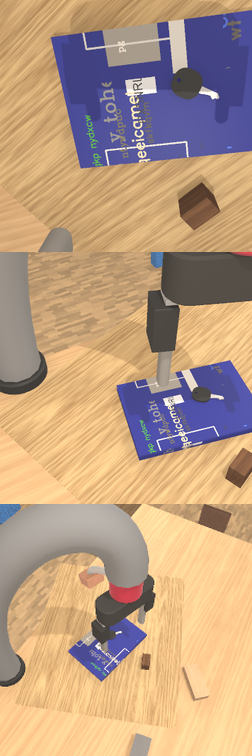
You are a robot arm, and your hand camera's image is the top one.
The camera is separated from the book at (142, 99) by 23 cm.
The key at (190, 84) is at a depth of 22 cm.
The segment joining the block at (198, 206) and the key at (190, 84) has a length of 12 cm.
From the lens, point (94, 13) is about 23 cm away.
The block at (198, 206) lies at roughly 23 cm from the camera.
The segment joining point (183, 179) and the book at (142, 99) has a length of 10 cm.
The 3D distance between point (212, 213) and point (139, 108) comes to 12 cm.
